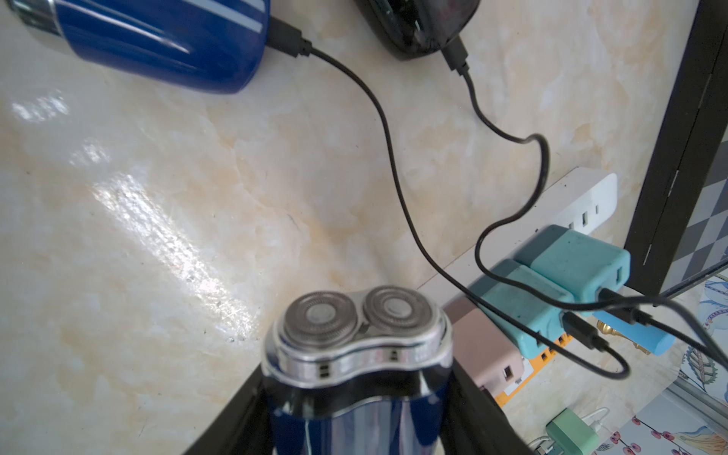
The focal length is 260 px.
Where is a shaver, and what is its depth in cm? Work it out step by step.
Position in the image: (356, 355)
Opposite edges: (262, 370), (451, 370)
Span in the image = 451 − 262 = 189 px
True span ≈ 4.8 cm
Distance = focal length × true span / span in the image = 260 × 4.8 / 189 = 6.6 cm
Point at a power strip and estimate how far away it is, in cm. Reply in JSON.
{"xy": [583, 197], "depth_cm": 18.8}
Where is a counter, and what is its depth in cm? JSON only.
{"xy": [157, 197], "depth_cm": 12.1}
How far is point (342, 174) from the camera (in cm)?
14.6
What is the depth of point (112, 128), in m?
0.11
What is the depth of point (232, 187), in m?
0.13
